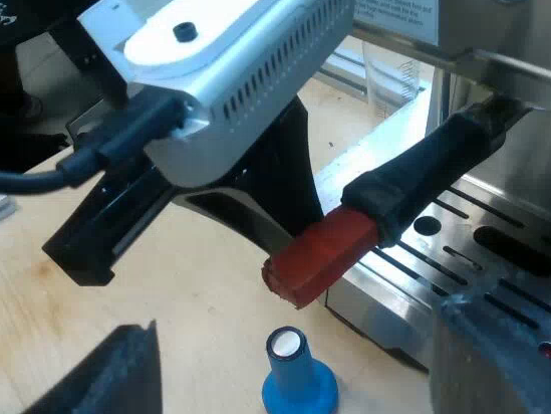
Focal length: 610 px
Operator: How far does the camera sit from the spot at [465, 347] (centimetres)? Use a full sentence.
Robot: The camera is separated from the spot at [465, 347] by 10.0 centimetres.
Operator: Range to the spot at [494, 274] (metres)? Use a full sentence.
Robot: The estimated depth of the spot at [494, 274] from the camera is 0.391 metres.
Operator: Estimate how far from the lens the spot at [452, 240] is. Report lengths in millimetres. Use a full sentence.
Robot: Seen from the camera, the spot at [452, 240] lies at a depth of 416 millimetres.
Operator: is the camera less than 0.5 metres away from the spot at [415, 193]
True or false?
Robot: True.
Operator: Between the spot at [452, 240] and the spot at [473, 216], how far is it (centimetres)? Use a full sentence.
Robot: distance from the spot at [473, 216] to the spot at [452, 240] is roughly 2.7 centimetres
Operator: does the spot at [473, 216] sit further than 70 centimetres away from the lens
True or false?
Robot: False.
